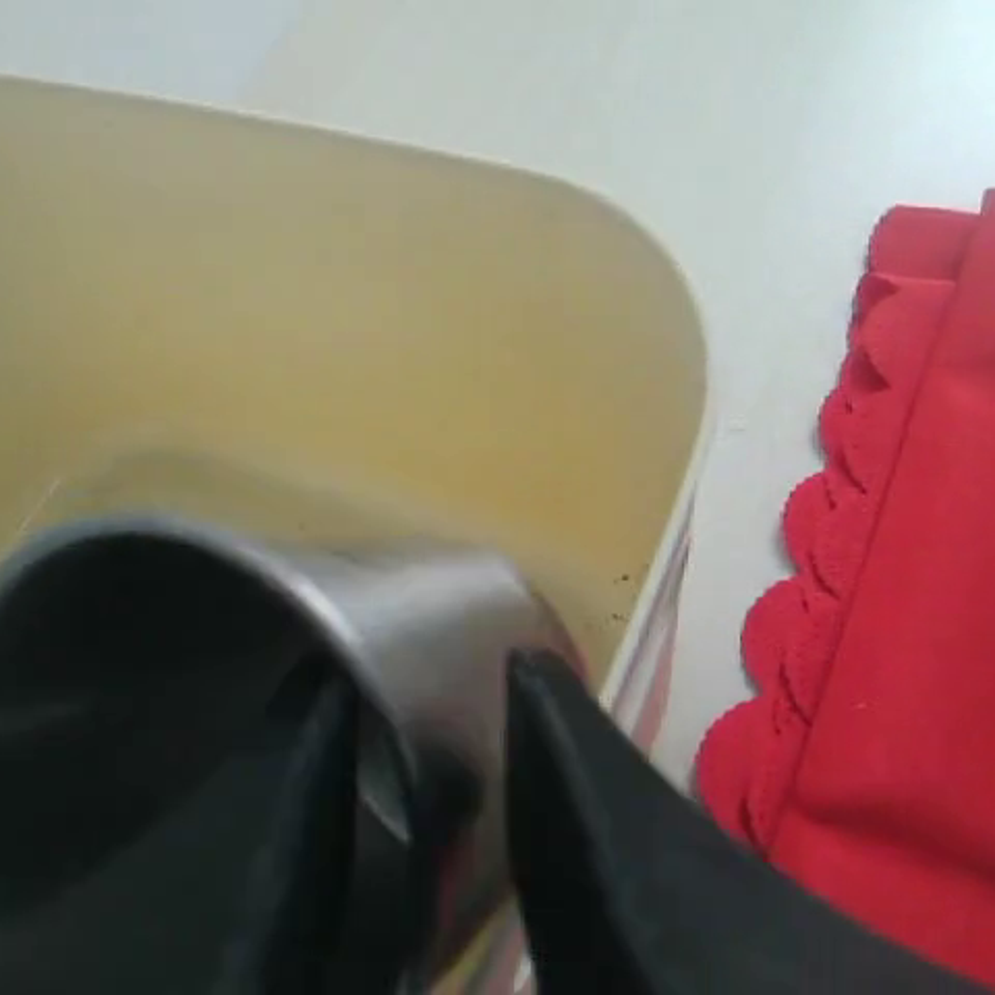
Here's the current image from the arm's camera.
Forward gap along the approach axis between gripper tips and the cloth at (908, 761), in m? Number only. 0.112
Can you confirm the cloth lies to the right of the end effector? (yes/no) Yes
